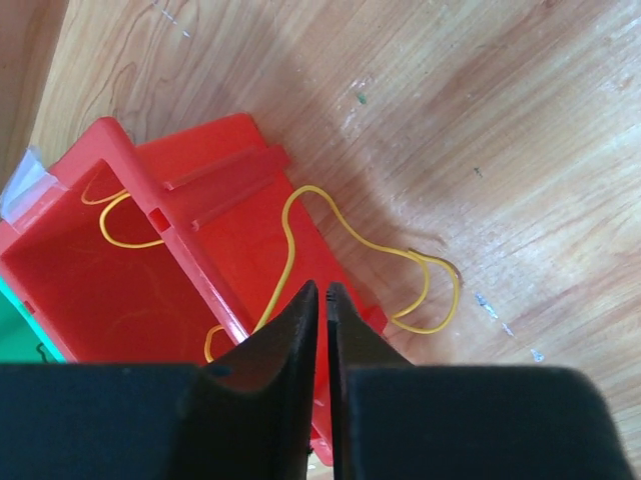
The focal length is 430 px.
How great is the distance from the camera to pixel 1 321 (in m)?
0.288

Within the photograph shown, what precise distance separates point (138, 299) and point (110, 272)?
0.065 ft

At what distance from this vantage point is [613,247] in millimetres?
152

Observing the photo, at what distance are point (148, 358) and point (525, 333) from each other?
18.4cm

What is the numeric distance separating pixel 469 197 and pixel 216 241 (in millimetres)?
98

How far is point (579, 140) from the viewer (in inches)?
5.62

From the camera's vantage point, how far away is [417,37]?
0.152 meters

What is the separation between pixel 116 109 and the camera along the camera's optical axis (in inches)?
9.23

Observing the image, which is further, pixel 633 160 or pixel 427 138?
pixel 427 138

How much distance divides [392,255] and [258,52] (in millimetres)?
106

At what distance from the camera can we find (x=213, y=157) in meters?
0.162

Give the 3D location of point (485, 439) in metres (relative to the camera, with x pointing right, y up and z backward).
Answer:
(0.012, -0.014, -0.030)

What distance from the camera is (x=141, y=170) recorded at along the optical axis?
5.25 inches

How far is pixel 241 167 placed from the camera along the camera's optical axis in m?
0.166

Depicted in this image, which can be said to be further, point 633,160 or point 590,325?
point 590,325

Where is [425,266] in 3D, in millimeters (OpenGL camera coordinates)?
(47, -12, -191)

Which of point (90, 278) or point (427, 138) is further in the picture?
point (90, 278)

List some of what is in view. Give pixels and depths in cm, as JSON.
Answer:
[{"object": "red bin", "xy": [192, 250], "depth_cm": 13.7}]
